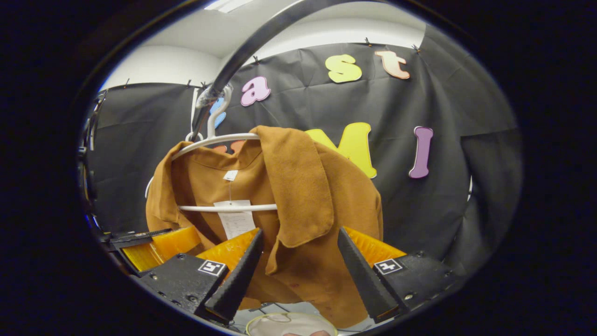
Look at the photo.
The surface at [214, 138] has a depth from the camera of 15.2 centimeters.
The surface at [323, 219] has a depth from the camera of 12.4 centimeters.
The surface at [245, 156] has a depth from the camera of 17.7 centimeters.
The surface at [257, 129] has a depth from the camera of 14.0 centimeters.
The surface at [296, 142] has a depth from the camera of 13.5 centimeters.
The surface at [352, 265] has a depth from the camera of 8.8 centimeters.
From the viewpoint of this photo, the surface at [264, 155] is 12.8 centimeters away.
